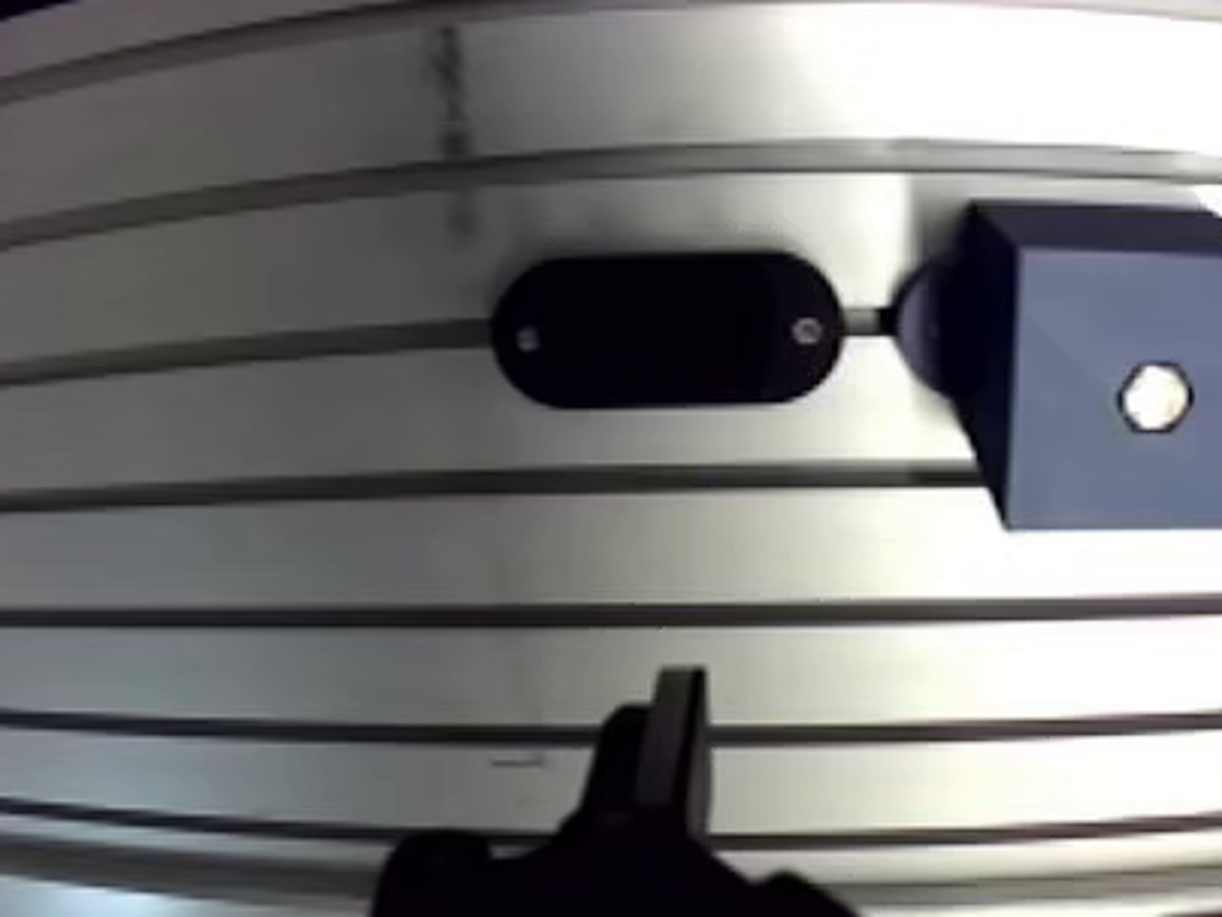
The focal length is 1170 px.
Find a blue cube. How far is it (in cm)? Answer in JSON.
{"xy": [1123, 370], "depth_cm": 27.6}
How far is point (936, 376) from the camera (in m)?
0.34
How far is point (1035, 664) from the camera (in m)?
0.40
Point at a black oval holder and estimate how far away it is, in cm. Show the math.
Pixel: (660, 328)
Edge pixels: (491, 329), (845, 329)
Apparent size = 845 − 491 = 354 px
Physical size ≈ 10.4 cm
Depth = focal length × physical size / apparent size = 1170 × 10.4 / 354 = 34.4 cm
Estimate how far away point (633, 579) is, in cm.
38.2
